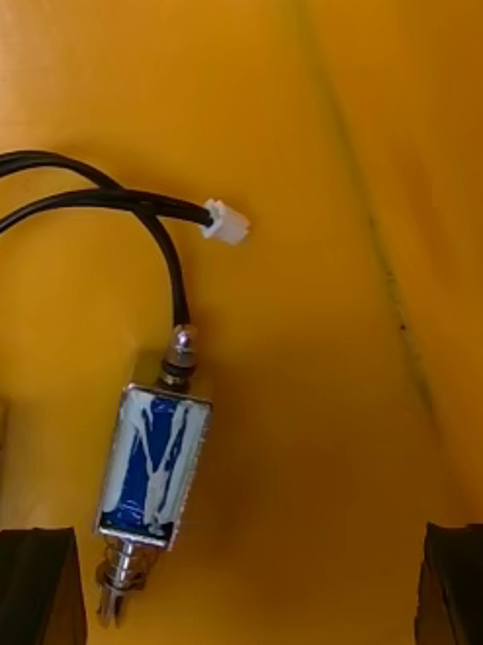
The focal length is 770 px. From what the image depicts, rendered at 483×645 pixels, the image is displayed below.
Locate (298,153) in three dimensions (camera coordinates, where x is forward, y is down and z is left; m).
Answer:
(0.136, -0.031, -0.010)

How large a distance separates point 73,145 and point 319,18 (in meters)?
0.048

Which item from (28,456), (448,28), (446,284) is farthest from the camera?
(28,456)

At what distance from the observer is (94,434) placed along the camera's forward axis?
0.149 m

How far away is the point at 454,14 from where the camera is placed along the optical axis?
0.263 feet

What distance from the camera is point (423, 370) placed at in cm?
15.4

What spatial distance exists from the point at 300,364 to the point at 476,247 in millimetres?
54

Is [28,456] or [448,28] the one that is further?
[28,456]

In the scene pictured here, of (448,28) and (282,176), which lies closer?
(448,28)

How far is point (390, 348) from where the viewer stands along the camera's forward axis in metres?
0.152

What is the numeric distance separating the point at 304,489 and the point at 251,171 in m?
0.065

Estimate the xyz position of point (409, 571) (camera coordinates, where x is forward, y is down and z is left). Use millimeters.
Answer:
(169, 51, -35)

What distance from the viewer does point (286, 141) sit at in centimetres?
13.5

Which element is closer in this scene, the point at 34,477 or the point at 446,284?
the point at 446,284

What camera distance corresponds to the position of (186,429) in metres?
0.136

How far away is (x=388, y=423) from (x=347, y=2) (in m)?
0.083

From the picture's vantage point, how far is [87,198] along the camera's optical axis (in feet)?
0.414

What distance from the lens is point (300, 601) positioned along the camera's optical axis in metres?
0.168

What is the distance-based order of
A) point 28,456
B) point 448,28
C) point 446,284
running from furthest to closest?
point 28,456, point 446,284, point 448,28

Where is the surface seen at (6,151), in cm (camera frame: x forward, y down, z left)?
(12.9, -2.9, 4.0)

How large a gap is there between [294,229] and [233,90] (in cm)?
2.8

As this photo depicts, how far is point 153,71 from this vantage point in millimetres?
128

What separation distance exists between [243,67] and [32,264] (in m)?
0.051
